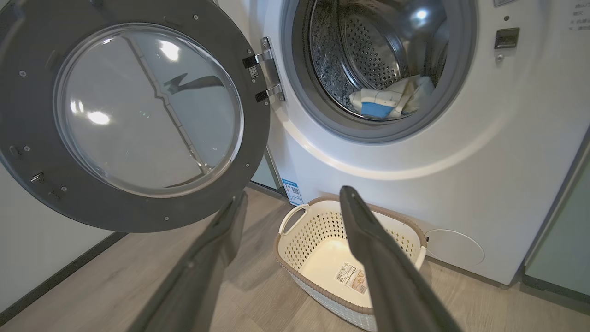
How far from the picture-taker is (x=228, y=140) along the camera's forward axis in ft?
1.505

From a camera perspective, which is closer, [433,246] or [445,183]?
[445,183]

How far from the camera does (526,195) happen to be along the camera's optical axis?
29.7 cm

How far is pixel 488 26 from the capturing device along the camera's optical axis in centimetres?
23.7

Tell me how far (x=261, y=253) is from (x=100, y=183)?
0.451 m

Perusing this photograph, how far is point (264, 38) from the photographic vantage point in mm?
445

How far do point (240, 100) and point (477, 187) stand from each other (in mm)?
437

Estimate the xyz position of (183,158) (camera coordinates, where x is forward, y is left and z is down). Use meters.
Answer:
(0.419, 0.205, -0.014)

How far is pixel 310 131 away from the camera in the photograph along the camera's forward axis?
52.5 centimetres

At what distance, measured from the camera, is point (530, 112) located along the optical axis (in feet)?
0.804

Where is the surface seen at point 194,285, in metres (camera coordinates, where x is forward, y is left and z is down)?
(0.061, 0.027, 0.033)

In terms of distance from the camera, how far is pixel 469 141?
0.317 meters

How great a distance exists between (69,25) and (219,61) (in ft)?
0.664

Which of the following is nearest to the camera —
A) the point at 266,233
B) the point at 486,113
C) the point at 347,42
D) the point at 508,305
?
the point at 486,113

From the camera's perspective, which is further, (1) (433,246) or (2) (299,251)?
(2) (299,251)

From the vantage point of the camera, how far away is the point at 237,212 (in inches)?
3.37

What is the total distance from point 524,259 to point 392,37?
0.587 m

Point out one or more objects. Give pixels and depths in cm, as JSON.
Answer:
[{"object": "cream basket", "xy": [317, 226], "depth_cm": 60.2}, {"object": "white washing machine", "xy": [461, 151], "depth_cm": 33.0}, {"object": "washing machine door", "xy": [147, 110], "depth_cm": 36.3}, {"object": "pale yellow clothes", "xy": [392, 99], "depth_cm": 45.5}]
